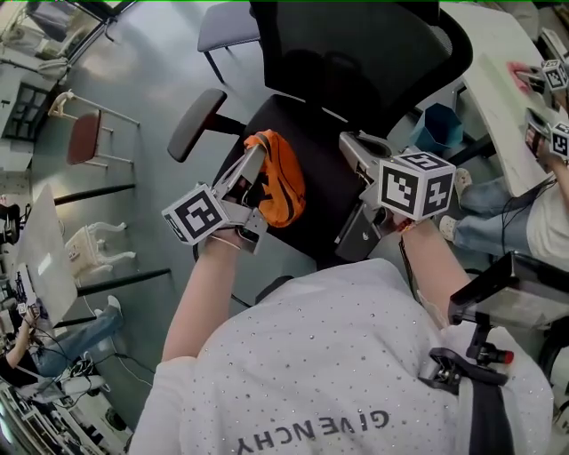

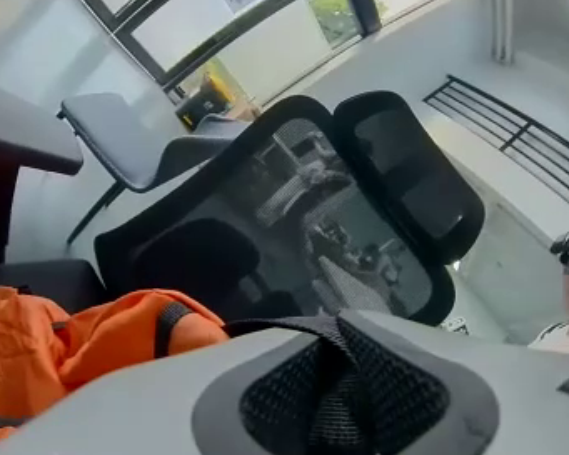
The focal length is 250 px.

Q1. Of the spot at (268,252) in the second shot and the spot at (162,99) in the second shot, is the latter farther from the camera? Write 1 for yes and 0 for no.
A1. 1

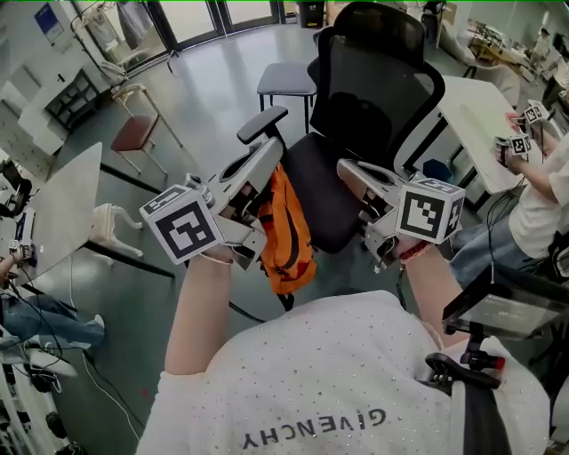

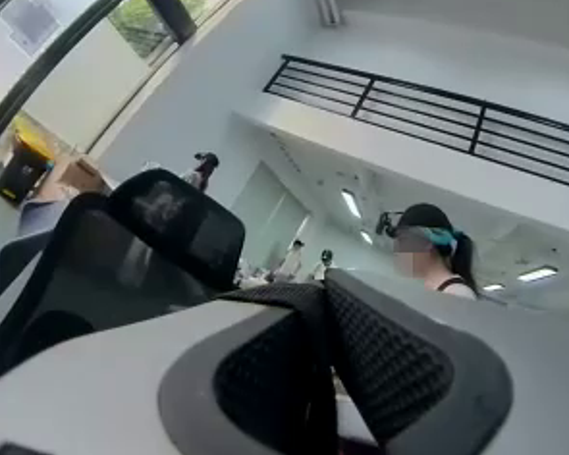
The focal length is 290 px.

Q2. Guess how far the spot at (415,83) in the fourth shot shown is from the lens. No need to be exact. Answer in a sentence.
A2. It's 2.9 m away.

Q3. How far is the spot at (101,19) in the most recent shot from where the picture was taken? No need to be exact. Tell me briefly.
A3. Somewhere near 2.1 m.

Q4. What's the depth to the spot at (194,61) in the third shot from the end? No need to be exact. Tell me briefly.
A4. Close to 2.2 m.

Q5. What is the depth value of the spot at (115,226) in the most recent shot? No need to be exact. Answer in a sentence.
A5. I'd estimate 0.6 m.

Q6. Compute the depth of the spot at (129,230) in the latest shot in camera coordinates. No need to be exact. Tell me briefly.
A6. About 0.6 m.

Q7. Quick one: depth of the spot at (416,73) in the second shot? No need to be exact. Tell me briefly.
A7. Around 2.7 m.

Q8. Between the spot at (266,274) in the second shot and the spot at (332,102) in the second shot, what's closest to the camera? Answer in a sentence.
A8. Pretty sure it's the spot at (266,274) in the second shot.

